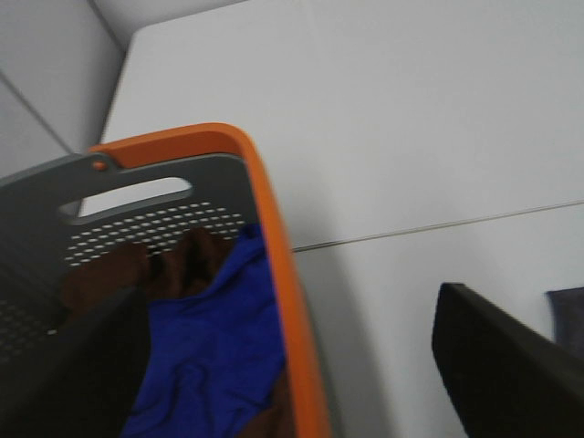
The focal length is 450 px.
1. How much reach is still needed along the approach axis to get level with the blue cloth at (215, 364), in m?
Close to 0.199 meters.
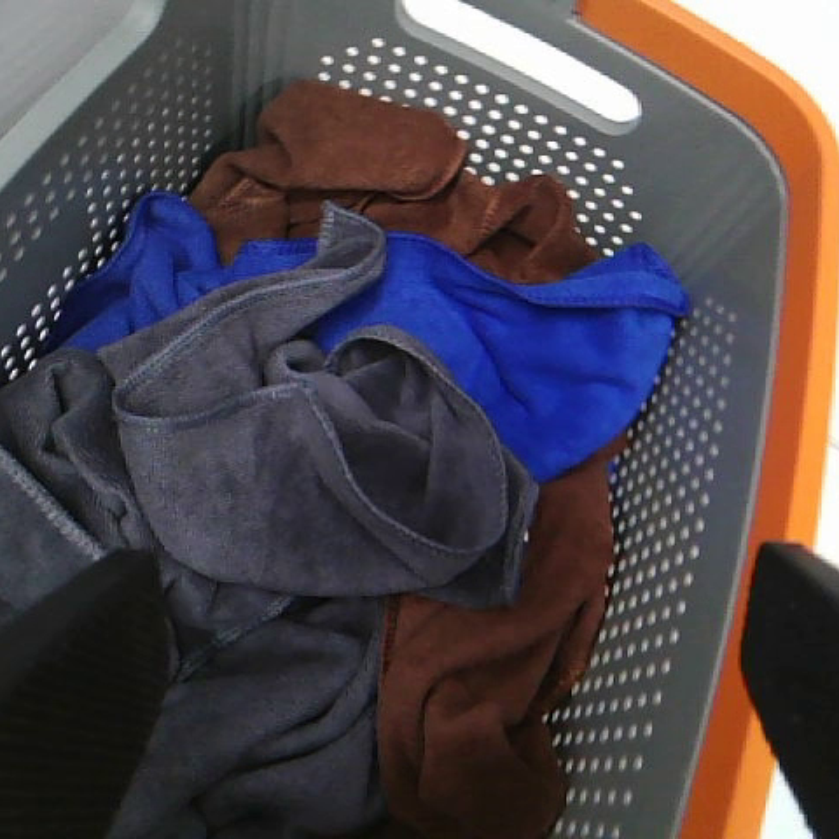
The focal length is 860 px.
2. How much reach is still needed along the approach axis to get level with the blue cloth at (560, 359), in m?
Close to 0.273 meters.
